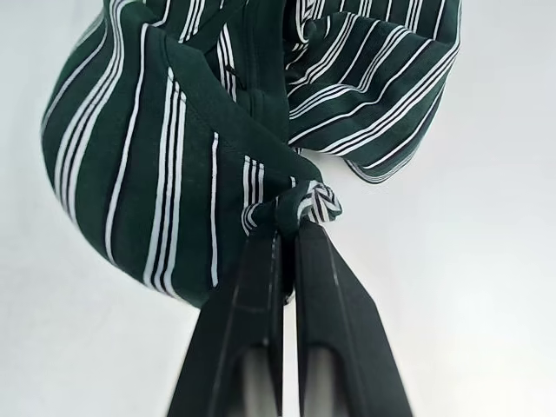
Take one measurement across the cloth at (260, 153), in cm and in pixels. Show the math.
True size ≈ 21.1 cm
Opposite edges: (43, 153), (413, 153)
Apparent size = 413 - 43 = 370 px
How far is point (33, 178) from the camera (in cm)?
15.7
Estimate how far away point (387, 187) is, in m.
0.18
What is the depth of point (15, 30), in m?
0.17
